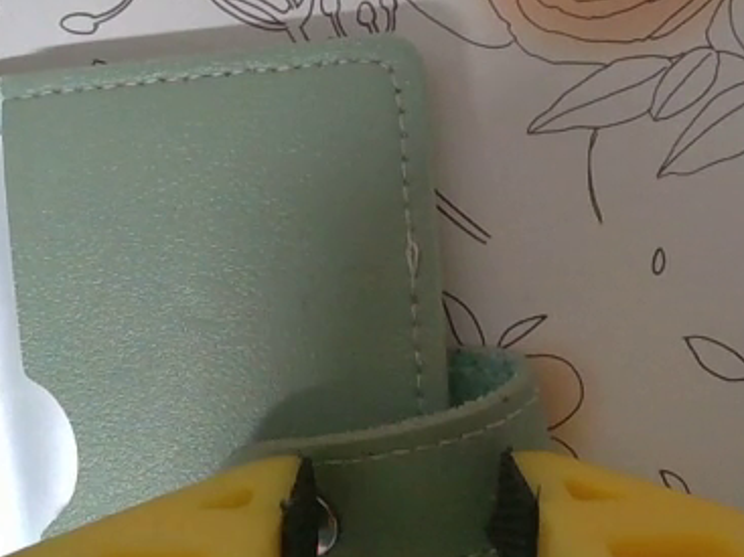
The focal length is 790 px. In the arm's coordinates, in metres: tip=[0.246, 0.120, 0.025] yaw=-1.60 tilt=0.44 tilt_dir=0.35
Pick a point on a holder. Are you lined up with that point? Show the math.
Holder: at (211, 231)
Spot straight below the gripper: (412, 482)
Error right in the image ≈ -0.027 m
Error up in the image ≈ 0.030 m
Image right, in the arm's axes = (cos(yaw), sin(yaw)) = (cos(-1.60), sin(-1.60)) = (-0.029, -1.000)
Image up, in the arm's axes = (-sin(yaw), cos(yaw)) = (1.000, -0.029)
Move = error right × image right + error up × image up = -0.027 × (-0.029, -1.000) + 0.030 × (1.000, -0.029) = (0.031, 0.026) m
New position = tip + move = (0.246, 0.120) + (0.031, 0.026) = (0.277, 0.146) m
Length of the move = √(0.031² + 0.026²) = 0.040 m
Lined up (within 0.02 m)? 0.040 ≥ 0.02, so no
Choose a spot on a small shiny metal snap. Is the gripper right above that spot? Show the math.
Small shiny metal snap: at (327, 525)
Spot straight below the gripper: (412, 482)
Error right in the image ≈ -0.011 m
Error up in the image ≈ -0.006 m
Image right, in the arm's axes = (cos(yaw), sin(yaw)) = (cos(-1.60), sin(-1.60)) = (-0.029, -1.000)
Image up, in the arm's axes = (-sin(yaw), cos(yaw)) = (1.000, -0.029)
Move = error right × image right + error up × image up = -0.011 × (-0.029, -1.000) + (-0.006) × (1.000, -0.029) = (-0.006, 0.011) m
New position = tip + move = (0.246, 0.120) + (-0.006, 0.011) = (0.240, 0.131) m
Length of the move = √((-0.006)² + 0.011²) = 0.013 m
Lined up (within 0.02 m)? 0.013 < 0.02, so yes
